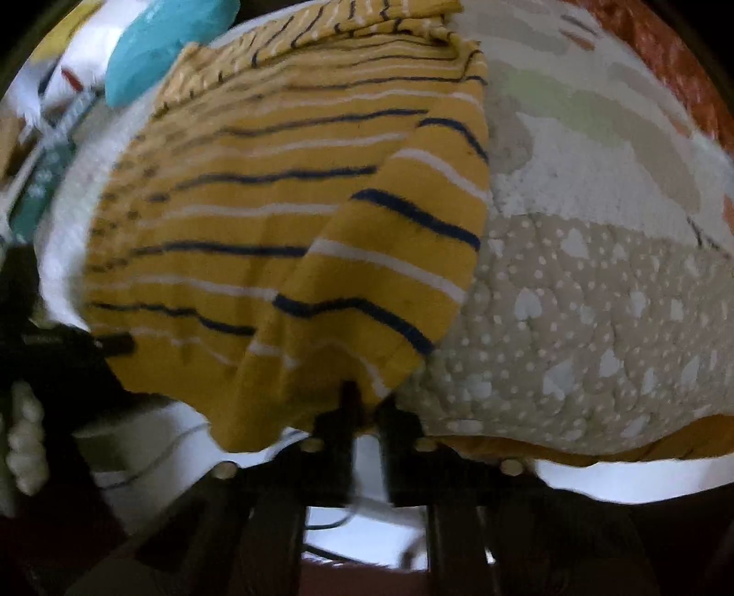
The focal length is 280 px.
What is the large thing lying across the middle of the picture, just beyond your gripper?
A striped piece of clothing or fabric
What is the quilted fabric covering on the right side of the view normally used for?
It is normally used to cover a bed or other surface and make it softer.
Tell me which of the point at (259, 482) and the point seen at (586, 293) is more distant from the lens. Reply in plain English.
Out of the point at (259, 482) and the point seen at (586, 293), the one further from the camera is the point seen at (586, 293).
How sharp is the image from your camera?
Somewhat blurry and soft
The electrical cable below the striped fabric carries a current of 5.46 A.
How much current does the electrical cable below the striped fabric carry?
The cable carries a current of 5.46 A.
